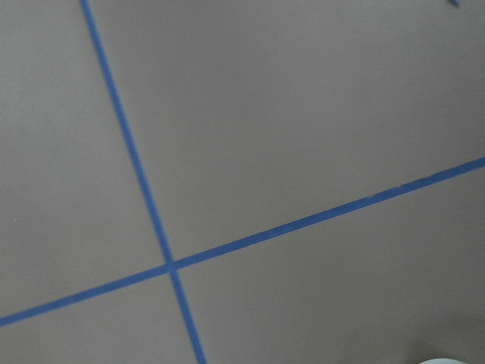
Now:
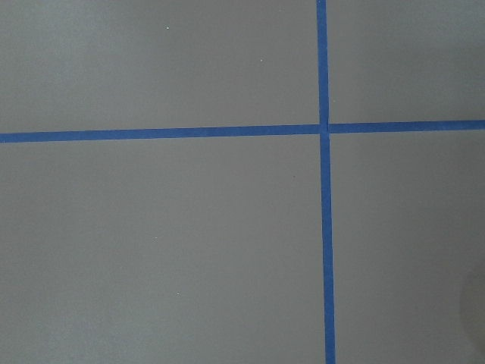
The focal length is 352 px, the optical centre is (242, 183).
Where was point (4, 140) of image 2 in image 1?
out of view
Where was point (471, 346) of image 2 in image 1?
out of view
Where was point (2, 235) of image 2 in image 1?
out of view
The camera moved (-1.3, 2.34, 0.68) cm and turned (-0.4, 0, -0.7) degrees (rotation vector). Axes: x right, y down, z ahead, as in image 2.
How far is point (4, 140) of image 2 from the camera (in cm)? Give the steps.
In image 1: out of view, so can't triangulate
Depth ≈ 38.4 cm
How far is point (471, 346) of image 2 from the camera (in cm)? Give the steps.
In image 1: out of view, so can't triangulate
Depth ≈ 35.9 cm
